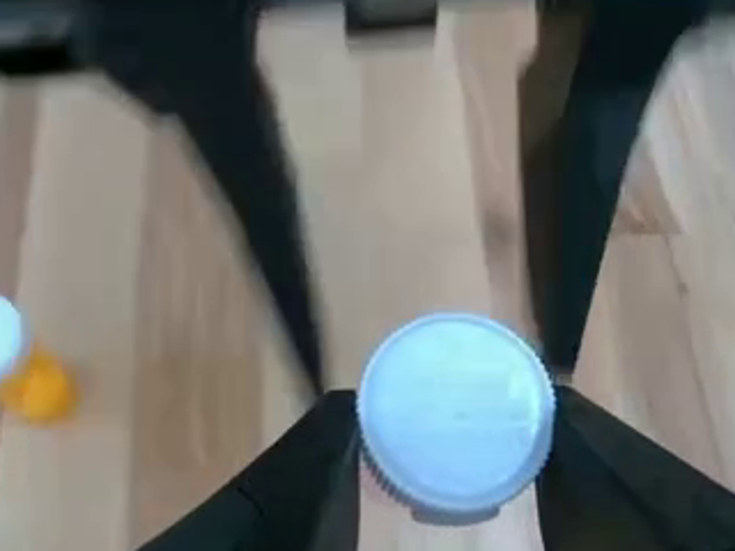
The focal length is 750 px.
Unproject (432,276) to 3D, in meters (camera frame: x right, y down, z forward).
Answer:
(0.025, 0.001, 0.290)

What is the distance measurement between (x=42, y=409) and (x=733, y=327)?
0.842 feet

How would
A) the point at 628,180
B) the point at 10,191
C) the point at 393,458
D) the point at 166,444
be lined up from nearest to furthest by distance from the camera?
the point at 393,458 → the point at 166,444 → the point at 10,191 → the point at 628,180

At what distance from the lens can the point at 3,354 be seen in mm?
205

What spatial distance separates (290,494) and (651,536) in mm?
34

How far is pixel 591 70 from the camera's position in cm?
13.1

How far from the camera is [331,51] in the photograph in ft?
1.09

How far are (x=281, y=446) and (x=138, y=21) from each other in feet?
0.25

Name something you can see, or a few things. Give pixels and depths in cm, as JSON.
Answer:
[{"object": "bottle", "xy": [455, 412], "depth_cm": 9.5}]

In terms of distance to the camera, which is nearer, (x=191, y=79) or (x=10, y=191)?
(x=191, y=79)

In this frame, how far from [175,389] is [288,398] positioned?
40 mm

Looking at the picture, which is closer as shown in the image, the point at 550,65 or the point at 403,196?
the point at 550,65

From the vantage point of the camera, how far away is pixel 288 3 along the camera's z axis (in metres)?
0.14

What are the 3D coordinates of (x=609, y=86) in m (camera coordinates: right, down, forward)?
(0.043, -0.034, 0.133)

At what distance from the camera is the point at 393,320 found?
0.28 meters

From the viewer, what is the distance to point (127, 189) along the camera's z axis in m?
0.30

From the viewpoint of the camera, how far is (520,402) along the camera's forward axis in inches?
3.79

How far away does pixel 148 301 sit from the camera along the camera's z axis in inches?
10.95
